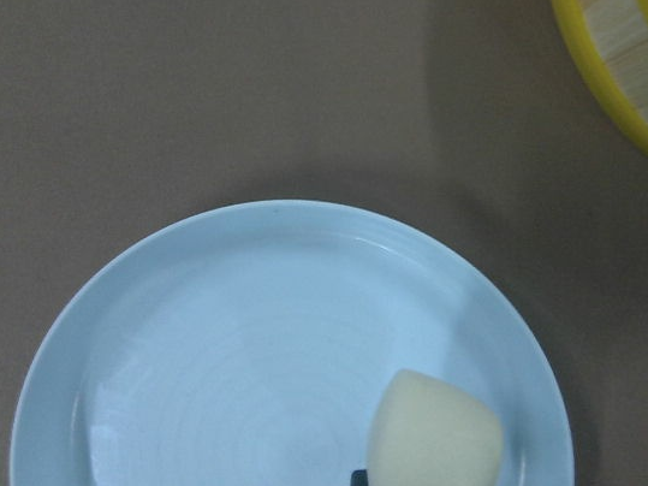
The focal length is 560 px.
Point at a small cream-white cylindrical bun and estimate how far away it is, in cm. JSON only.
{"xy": [437, 433], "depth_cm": 14.5}
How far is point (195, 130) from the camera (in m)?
0.199
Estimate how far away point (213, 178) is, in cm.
20.0
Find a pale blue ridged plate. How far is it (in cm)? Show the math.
Pixel: (235, 367)
Opposite edges: (41, 344), (537, 344)
Size in the image = 537 - 41 = 496 px
Real size ~ 15.9 cm
Distance from the camera = focal length * real size / size in the image = 560 * 15.9 / 496 = 18.0 cm
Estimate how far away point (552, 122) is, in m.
0.197
